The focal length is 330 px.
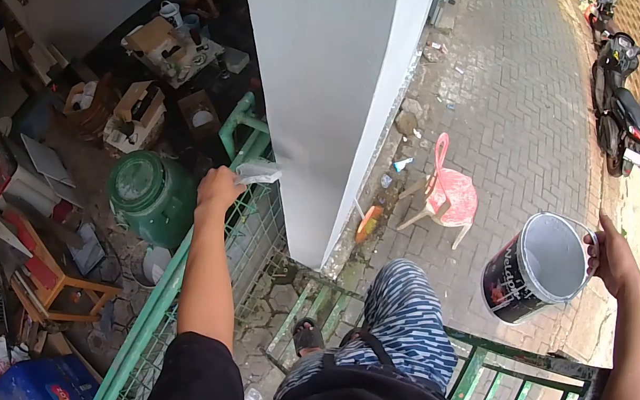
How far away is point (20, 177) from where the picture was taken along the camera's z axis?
61.40 inches

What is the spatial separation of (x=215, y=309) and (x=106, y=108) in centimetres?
217.9

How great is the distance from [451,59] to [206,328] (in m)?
3.888

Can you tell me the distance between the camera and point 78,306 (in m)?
1.931

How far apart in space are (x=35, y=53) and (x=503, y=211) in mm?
4466

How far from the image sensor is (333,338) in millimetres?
2193

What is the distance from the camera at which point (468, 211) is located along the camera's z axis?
82.60 inches

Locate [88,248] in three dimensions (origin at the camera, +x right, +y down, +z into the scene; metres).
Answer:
(-1.893, 0.424, 2.167)

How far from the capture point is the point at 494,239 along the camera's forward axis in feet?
8.045

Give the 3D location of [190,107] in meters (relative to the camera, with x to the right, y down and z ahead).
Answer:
(-1.090, -0.801, 2.543)

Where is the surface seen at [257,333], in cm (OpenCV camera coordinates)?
(-41.7, 95.3, 213.9)

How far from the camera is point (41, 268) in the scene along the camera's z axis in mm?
1387

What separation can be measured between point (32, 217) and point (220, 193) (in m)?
2.076

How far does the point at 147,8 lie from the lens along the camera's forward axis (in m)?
2.534

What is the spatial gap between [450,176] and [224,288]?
2034 millimetres

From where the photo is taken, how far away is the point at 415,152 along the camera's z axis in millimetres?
2755

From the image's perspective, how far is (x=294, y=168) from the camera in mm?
835

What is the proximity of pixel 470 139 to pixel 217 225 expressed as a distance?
2.948 metres
